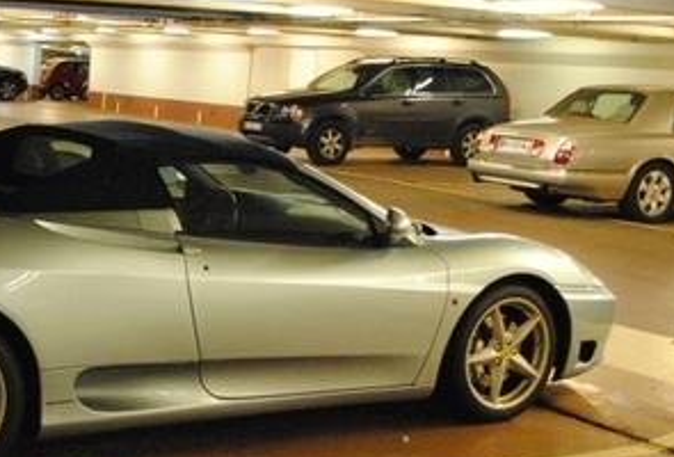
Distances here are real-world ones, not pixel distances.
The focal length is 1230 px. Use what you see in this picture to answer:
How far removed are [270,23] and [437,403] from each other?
1859 centimetres

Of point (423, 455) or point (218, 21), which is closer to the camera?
point (423, 455)

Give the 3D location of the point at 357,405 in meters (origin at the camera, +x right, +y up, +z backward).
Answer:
(0.10, -0.90, -6.30)

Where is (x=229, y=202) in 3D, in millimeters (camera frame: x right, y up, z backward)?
(-494, 121, -5649)

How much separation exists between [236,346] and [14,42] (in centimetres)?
4384

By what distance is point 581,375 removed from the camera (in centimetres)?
728

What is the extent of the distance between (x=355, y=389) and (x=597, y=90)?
38.2 feet

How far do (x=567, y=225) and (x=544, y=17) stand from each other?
385 centimetres

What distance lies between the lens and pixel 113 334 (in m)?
4.90

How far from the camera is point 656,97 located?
52.2 feet

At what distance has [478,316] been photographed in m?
6.12

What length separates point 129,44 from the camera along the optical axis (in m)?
36.8

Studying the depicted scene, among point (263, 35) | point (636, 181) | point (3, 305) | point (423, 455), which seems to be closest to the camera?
point (3, 305)

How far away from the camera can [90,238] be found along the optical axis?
500 centimetres

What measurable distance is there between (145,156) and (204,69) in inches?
1104

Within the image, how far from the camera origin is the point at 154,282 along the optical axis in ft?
16.5

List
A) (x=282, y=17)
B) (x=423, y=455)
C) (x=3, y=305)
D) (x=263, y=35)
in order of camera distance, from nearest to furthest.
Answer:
(x=3, y=305) < (x=423, y=455) < (x=282, y=17) < (x=263, y=35)

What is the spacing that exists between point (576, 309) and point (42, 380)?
117 inches

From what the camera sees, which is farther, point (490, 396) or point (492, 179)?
point (492, 179)

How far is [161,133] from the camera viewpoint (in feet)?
19.0

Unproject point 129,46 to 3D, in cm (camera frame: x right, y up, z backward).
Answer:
(-629, 551, -3692)

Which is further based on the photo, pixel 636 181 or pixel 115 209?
pixel 636 181

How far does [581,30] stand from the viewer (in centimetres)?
2098
